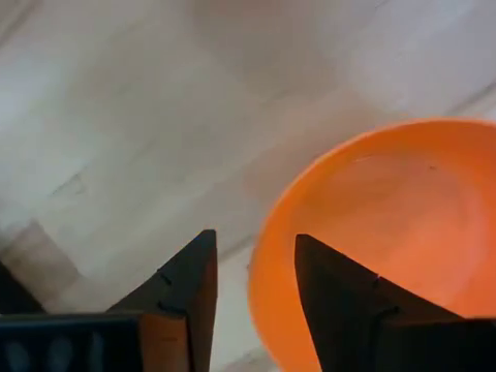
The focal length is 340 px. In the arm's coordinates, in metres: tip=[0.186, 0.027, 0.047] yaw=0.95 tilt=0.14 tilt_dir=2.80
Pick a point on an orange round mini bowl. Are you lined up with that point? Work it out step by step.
Orange round mini bowl: pixel (392, 237)
Going straight down, the gripper lands at: (254, 202)
Error right in the picture ~ 0.068 m
Error up in the picture ~ -0.016 m
Picture right, in the arm's axes = (cos(yaw), sin(yaw)) = (cos(0.95), sin(0.95)) = (0.582, 0.813)
Picture up, in the arm's axes = (-sin(yaw), cos(yaw)) = (-0.813, 0.582)
Move = error right * picture right + error up * picture up = 0.068 * (0.582, 0.813) + (-0.016) * (-0.813, 0.582) = (0.053, 0.046) m
Target = tip + move = (0.186, 0.027) + (0.053, 0.046) = (0.239, 0.073) m
Distance to move = sqrt(0.053**2 + 0.046**2) = 0.070 m
Lined up (within 0.02 m)? 0.070 >= 0.02, so no
